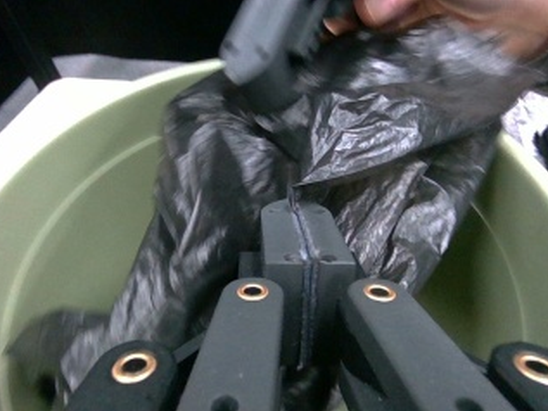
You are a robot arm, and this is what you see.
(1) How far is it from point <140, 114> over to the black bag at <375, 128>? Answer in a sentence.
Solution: It comes to 0.131 m.
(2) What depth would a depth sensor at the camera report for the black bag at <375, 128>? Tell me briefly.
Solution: Roughly 0.111 m.
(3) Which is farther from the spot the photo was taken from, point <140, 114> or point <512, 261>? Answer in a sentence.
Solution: That's point <140, 114>.
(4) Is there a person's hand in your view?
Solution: Yes, part of a person's hand is visible near the top.
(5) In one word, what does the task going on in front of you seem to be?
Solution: Bagging
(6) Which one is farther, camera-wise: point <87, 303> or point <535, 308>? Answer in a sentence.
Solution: I'd go with point <87, 303>.
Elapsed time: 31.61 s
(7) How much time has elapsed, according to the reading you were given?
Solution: 31.61 seconds
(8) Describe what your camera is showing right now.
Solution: Dark gripper fingers hold a crinkled black plastic bag inside a pale green container, with part of a hand near the top.
